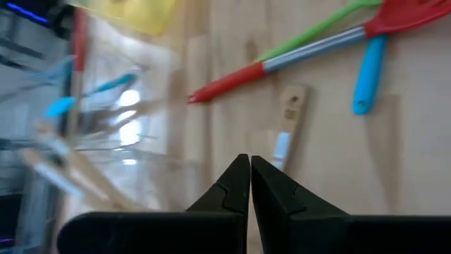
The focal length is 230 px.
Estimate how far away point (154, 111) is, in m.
0.392
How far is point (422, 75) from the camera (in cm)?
21.1
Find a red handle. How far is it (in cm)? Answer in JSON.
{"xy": [251, 73], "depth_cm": 28.5}
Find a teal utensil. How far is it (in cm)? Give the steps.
Pixel: (365, 91)
Edge pixels: (359, 115), (379, 35)
Size in pixels = √((379 - 359)² + (115 - 35)²) = 82 px
Actual size ≈ 8.2 cm
Distance = focal length × actual size / size in pixels = 230 × 8.2 / 82 = 23.0 cm
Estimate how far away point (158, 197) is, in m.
0.353
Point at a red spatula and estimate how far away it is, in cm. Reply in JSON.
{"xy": [403, 14], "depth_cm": 20.7}
